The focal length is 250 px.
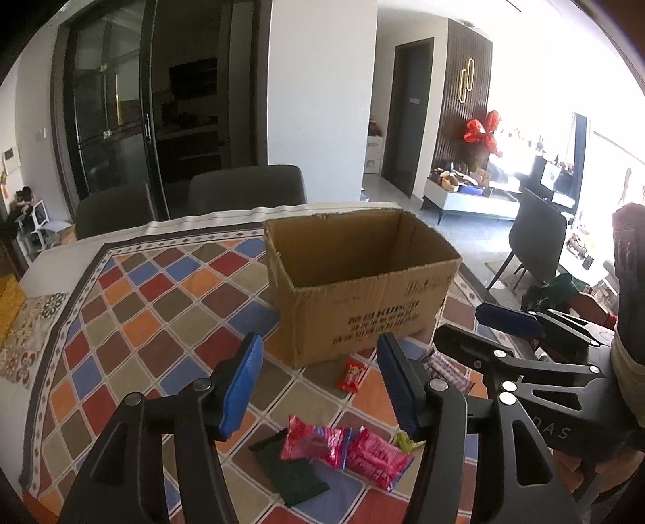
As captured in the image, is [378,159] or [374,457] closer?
[374,457]

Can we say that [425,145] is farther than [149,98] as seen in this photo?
Yes

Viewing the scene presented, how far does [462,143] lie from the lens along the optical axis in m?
2.107

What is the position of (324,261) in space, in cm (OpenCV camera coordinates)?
(0.8, -2.1, 39.8)

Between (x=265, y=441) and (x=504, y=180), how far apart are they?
11.896 ft

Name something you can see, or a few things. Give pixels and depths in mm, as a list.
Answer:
- tablecloth (133, 306): 379 mm
- small red snack (352, 375): 303 mm
- striped packet (448, 371): 310 mm
- dark green packet (288, 472): 205 mm
- open cardboard box (363, 282): 242 mm

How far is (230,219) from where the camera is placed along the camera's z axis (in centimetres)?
64.8

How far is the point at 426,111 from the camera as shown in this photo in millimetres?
2112

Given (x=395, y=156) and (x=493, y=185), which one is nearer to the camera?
(x=493, y=185)

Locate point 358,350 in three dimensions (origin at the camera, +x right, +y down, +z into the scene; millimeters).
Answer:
(56, 108, 338)

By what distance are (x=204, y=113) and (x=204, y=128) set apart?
29.9 cm

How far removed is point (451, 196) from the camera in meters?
2.087

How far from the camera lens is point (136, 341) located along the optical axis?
32.2 centimetres

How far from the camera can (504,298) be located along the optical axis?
4.908ft

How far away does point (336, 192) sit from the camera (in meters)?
1.537

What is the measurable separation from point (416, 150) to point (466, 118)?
83.7 cm

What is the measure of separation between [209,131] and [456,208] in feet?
9.978

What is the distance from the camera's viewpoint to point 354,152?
1385 millimetres
